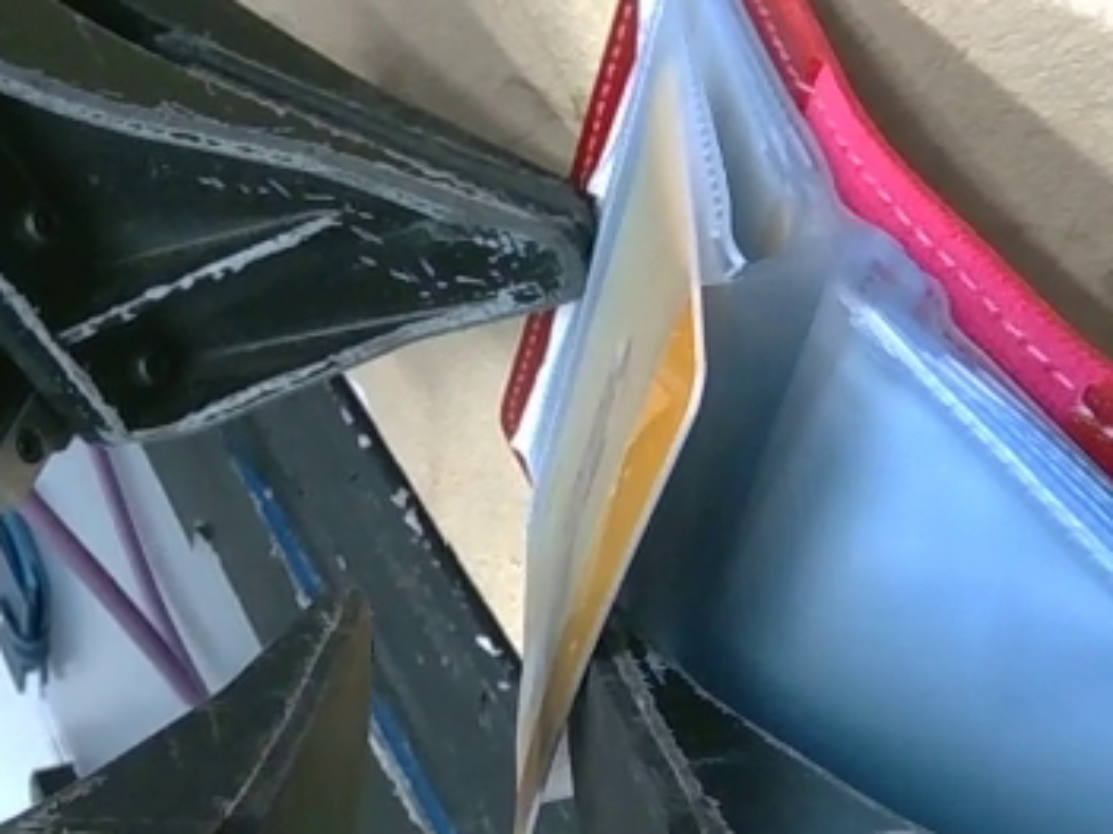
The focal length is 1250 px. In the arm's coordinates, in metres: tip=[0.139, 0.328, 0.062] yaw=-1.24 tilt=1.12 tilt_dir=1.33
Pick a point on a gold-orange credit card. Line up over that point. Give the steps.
Gold-orange credit card: at (626, 401)
Going straight down, the gripper lands at: (768, 535)
Error right in the picture ≈ 0.008 m (measured parallel to the ground, though from here the point appears left of the landing spot)
Error up in the picture ≈ 0.028 m
Picture right, in the arm's axes = (cos(yaw), sin(yaw)) = (cos(-1.24), sin(-1.24)) = (0.325, -0.946)
Picture up, in the arm's axes = (-sin(yaw), cos(yaw)) = (0.946, 0.325)
Move = error right * picture right + error up * picture up = 0.008 * (0.325, -0.946) + 0.028 * (0.946, 0.325) = (0.029, 0.002) m
Goal = tip + move = (0.139, 0.328) + (0.029, 0.002) = (0.168, 0.330) m
Length of the move = sqrt(0.029^2 + 0.002^2) = 0.029 m
Lined up already (within 0.02 m)? 0.029 >= 0.02, so no
